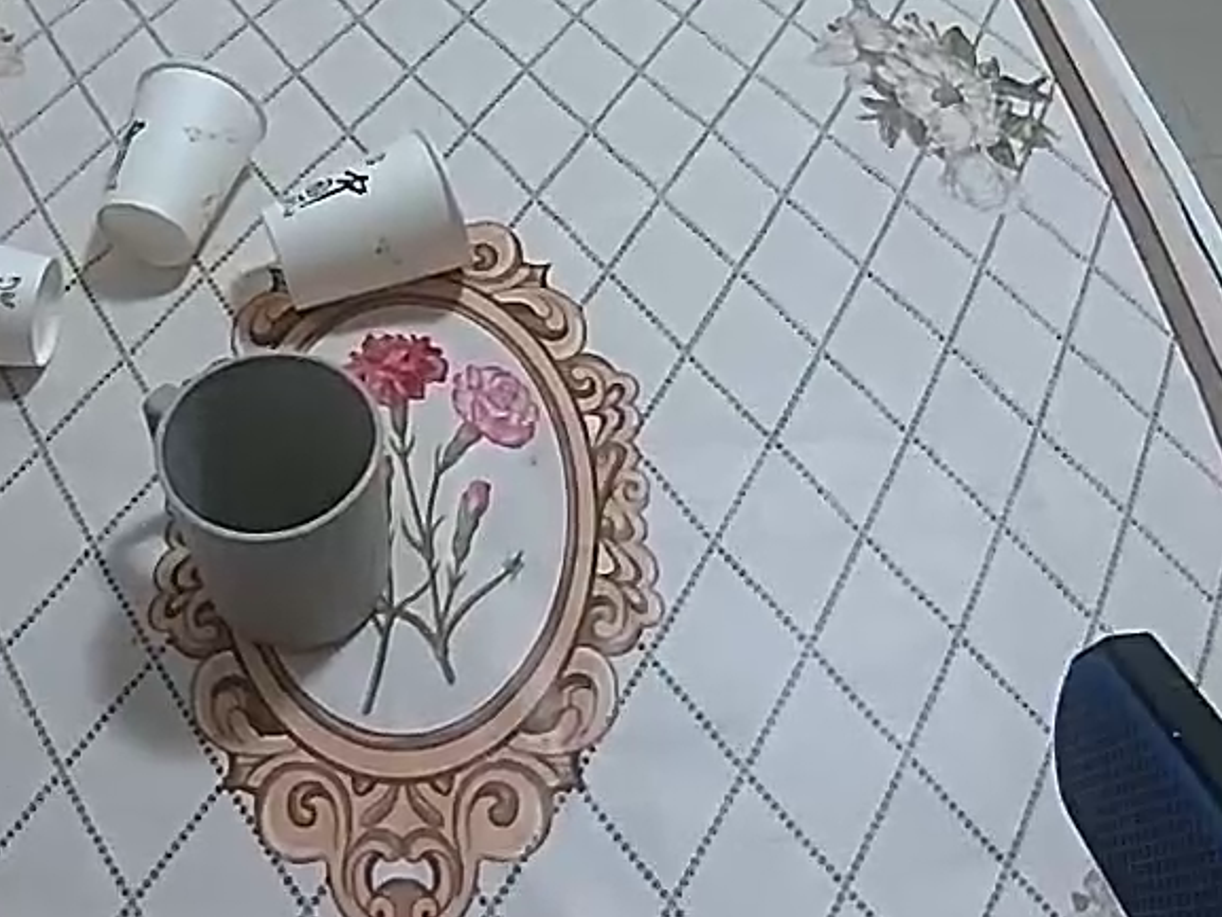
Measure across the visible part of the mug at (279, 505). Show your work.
Real size ≈ 11.8 cm
Endpoints: (249, 351), (308, 646)
Apparent size = √((308 − 249)² + (646 − 351)²) = 301 px
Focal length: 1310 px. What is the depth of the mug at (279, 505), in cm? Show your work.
Depth = focal length × real size ÷ apparent size = 1310 × 11.8 ÷ 301 = 51.4 cm
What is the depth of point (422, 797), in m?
0.470
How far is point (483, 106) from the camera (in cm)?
73.6
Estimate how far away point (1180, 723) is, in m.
0.095
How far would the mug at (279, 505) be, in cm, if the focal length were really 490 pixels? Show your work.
Depth = focal length × real size ÷ apparent size = 490 × 11.8 ÷ 301 = 19.2 cm
